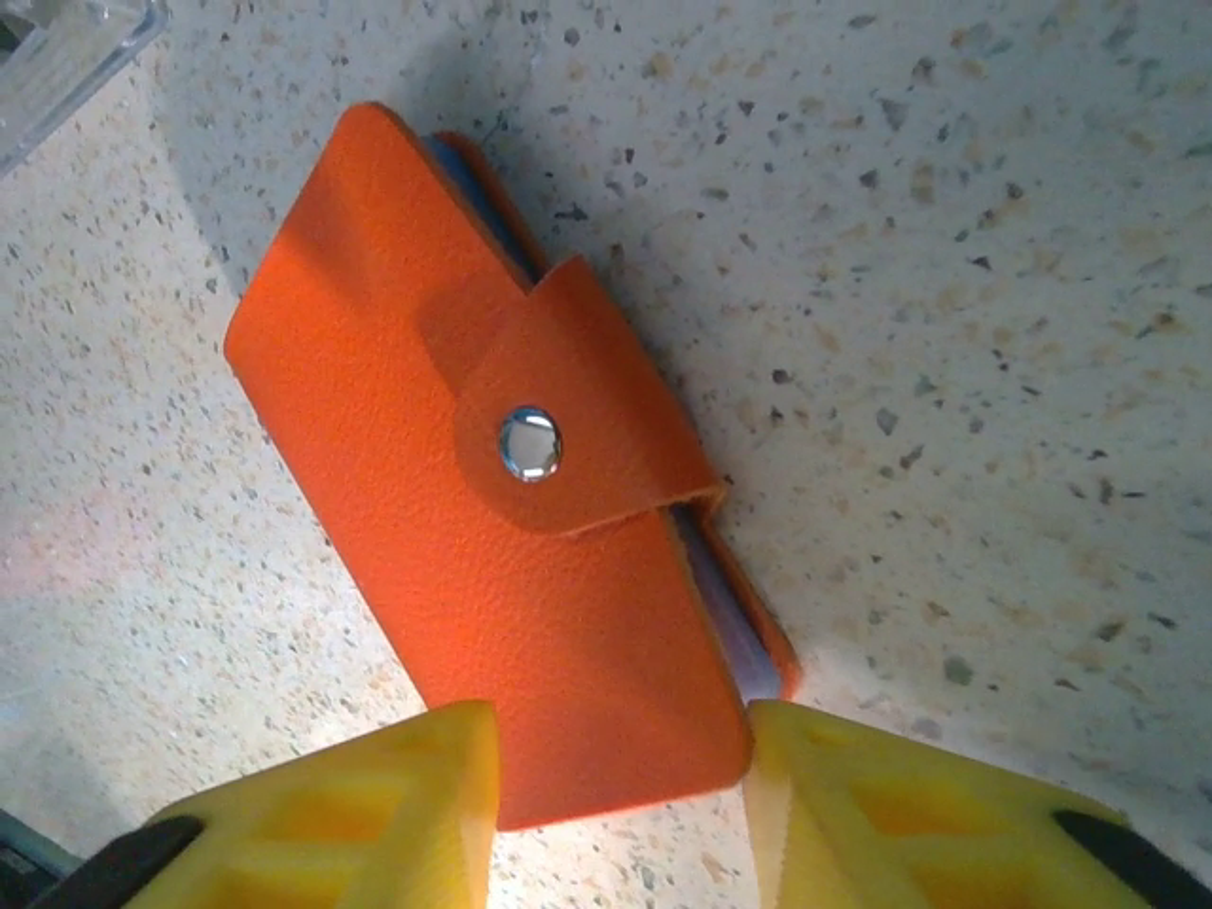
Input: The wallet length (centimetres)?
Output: It's 9.8 cm long.
